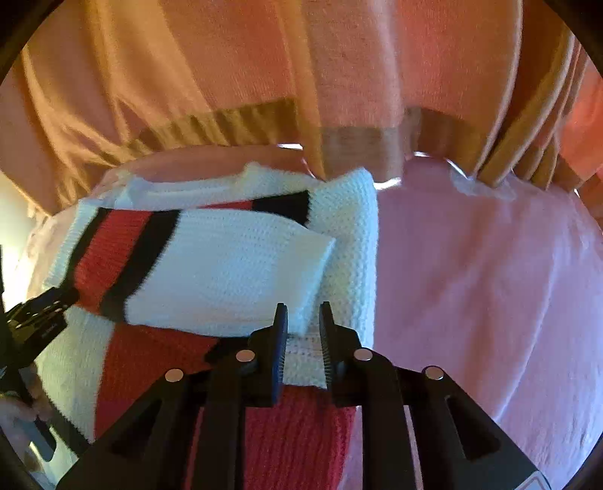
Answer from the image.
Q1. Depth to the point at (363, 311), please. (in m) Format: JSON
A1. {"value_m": 0.129}

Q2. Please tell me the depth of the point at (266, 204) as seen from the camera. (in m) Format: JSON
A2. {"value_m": 0.196}

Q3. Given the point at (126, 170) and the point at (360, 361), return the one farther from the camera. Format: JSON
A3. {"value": "point at (126, 170)"}

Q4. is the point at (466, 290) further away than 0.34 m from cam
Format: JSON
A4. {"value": false}

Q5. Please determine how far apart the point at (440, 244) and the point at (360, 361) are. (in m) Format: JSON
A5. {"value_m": 0.155}

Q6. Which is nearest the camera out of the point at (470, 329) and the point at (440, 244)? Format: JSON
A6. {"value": "point at (470, 329)"}

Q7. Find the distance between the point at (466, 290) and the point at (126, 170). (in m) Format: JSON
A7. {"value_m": 0.508}

